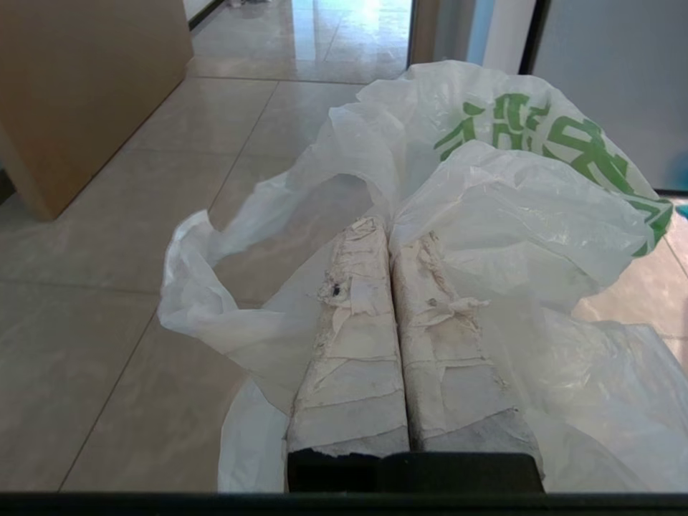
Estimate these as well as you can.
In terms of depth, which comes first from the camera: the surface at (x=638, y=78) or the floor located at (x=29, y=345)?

floor located at (x=29, y=345)

